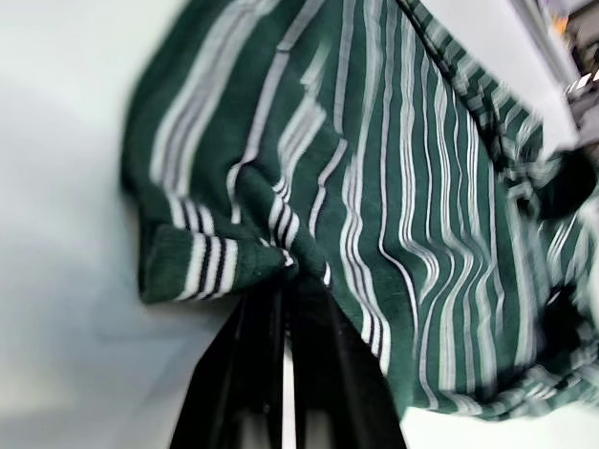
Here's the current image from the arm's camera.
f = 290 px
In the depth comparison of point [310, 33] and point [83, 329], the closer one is point [83, 329].
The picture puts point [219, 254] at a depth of 8.4 centimetres.
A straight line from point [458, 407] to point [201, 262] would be 17.1 centimetres long.
